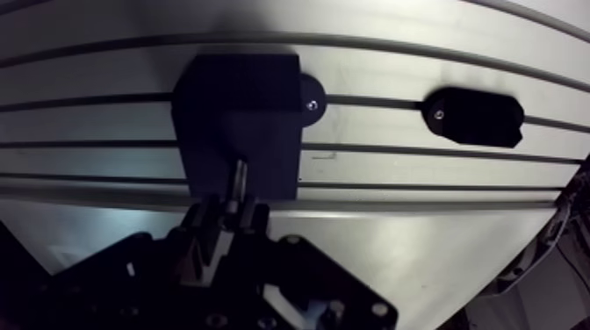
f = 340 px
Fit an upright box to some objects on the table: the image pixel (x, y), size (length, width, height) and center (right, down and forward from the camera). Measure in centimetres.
- black plastic bracket: [460, 115], [9.8, 3.5, 3.8], [15.2, -4.1, 24.3] cm

